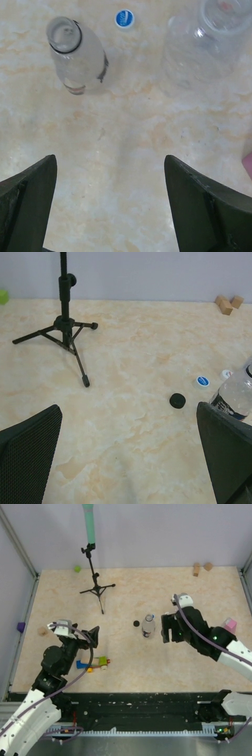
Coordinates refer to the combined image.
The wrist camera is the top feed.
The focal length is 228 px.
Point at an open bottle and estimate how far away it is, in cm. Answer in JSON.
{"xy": [77, 58], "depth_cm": 21.2}
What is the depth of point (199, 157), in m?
0.327
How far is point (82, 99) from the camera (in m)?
0.344
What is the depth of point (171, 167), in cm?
12.9
